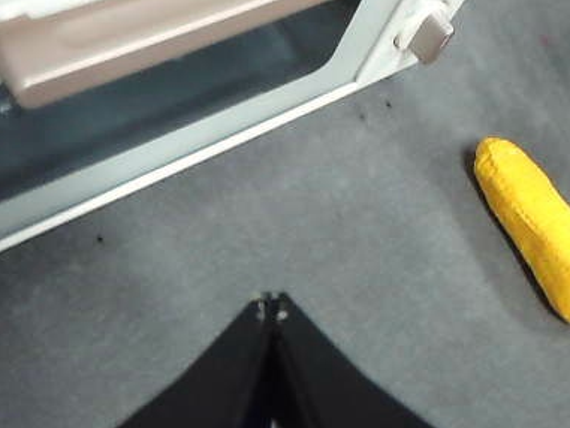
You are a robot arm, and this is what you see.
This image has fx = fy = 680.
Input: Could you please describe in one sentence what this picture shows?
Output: A dark gripper points over a grey surface, with a long yellow object on the right and part of a white-framed, oven-like item with a pinkish-beige bar and a knob at the top.
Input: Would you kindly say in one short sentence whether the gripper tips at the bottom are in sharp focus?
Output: No, the gripper tips look blurry.
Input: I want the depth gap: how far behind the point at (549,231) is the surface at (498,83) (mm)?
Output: 88 mm
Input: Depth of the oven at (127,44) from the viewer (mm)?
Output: 205 mm
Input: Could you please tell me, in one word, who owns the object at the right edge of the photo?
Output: Unknown
